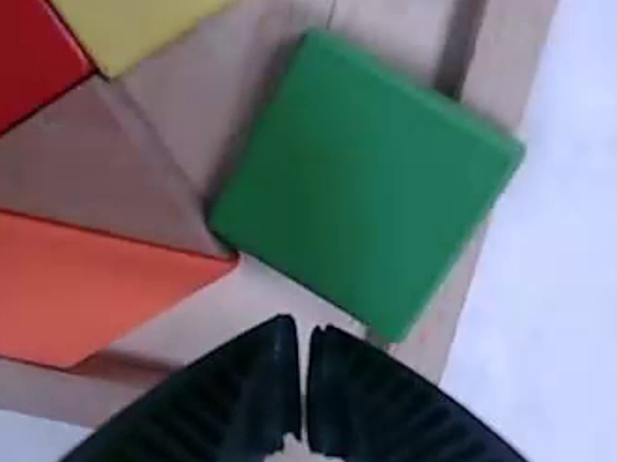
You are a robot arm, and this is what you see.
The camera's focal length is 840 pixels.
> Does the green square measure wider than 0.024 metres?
Yes.
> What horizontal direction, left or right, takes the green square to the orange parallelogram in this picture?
left
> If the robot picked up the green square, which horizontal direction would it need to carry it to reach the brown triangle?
left
